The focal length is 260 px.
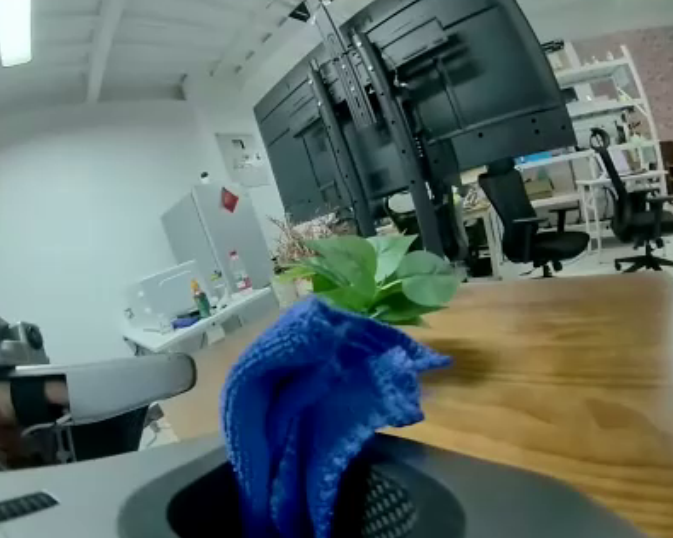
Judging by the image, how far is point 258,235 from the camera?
1919 mm

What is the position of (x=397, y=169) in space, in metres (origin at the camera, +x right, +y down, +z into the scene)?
(0.209, -0.336, 0.851)

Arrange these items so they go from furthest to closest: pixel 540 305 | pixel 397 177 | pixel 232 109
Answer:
pixel 232 109 > pixel 397 177 > pixel 540 305

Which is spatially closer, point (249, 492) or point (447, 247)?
point (249, 492)

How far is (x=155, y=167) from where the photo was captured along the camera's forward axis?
5.982 ft

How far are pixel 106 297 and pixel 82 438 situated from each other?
6.695 feet

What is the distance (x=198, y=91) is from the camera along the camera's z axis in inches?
82.68

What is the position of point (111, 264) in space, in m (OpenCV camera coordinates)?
(-1.669, -0.076, 1.508)

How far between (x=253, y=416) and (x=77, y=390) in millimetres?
113

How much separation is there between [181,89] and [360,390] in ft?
10.075

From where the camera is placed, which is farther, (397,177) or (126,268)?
(126,268)

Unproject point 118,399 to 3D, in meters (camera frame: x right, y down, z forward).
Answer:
(-0.116, 0.068, 0.098)

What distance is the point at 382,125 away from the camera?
835 mm

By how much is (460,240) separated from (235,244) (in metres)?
1.627

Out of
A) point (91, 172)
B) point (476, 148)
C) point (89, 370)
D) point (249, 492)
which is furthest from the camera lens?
point (91, 172)

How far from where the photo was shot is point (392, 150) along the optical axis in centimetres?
84.3

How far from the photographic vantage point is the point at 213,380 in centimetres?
46.1

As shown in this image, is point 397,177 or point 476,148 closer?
point 476,148

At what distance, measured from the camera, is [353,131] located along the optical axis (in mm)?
907

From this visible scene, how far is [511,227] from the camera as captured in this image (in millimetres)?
1680

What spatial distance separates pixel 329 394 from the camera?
0.239 ft

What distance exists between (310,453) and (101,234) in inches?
89.61

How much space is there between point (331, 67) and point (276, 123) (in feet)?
1.413
